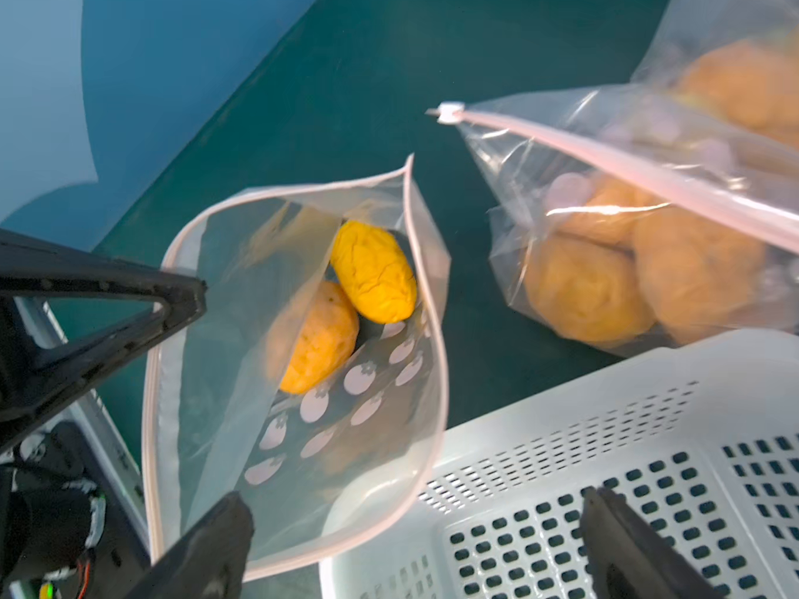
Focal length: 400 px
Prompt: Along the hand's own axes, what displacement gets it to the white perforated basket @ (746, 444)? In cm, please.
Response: Move the gripper 20.2cm to the right, 9.1cm down and 11.5cm forward.

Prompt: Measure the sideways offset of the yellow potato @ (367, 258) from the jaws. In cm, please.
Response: 3.1cm to the left, approximately.

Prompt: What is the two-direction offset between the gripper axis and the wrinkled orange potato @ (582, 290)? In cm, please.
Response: To center the wrinkled orange potato @ (582, 290) on the tool axis, the gripper moves 11.2cm to the right and 2.2cm down.

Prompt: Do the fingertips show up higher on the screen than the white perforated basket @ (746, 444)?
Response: No.

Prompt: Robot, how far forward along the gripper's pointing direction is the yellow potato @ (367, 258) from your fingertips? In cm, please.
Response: Approximately 20.6cm.

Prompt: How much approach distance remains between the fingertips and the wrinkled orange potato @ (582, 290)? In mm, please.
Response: Estimated 170mm.

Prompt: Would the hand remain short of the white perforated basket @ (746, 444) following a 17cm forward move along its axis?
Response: no

